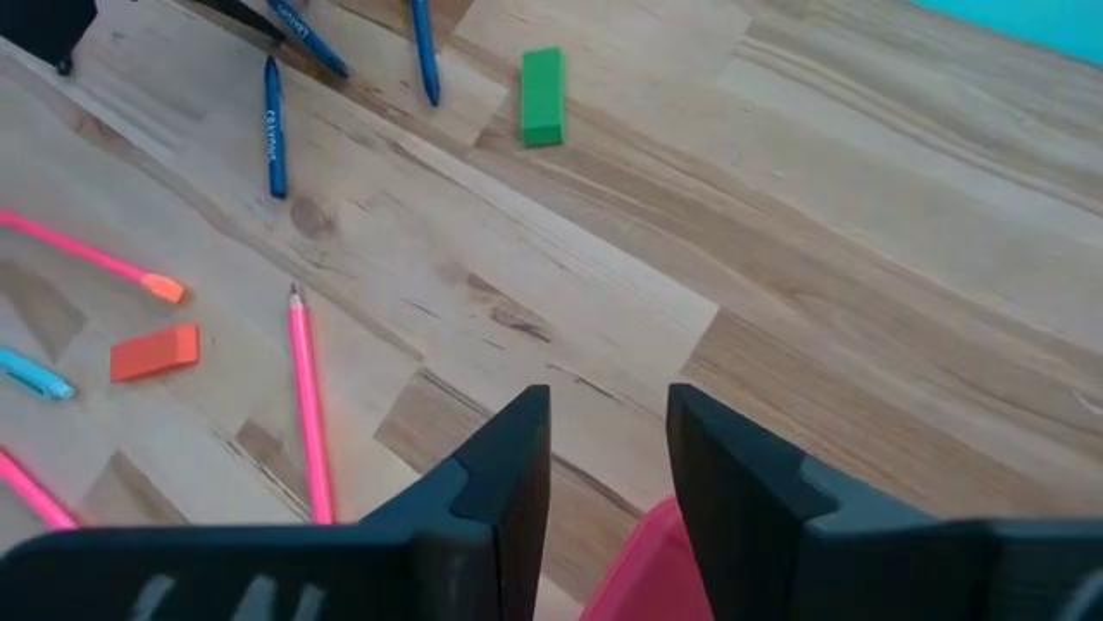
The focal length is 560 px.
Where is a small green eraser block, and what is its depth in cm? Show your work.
Position in the image: (542, 62)
Edges: (521, 96), (564, 96)
Apparent span = 564 − 521 = 43 px
Actual span ≈ 2.1 cm
Depth = focal length × actual span / apparent span = 560 × 2.1 / 43 = 27.3 cm
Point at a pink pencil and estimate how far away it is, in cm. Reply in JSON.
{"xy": [300, 319], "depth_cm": 27.6}
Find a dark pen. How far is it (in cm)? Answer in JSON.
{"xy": [316, 43], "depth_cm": 30.7}
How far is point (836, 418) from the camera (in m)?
0.214
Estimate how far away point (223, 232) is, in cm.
30.4
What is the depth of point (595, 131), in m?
0.265
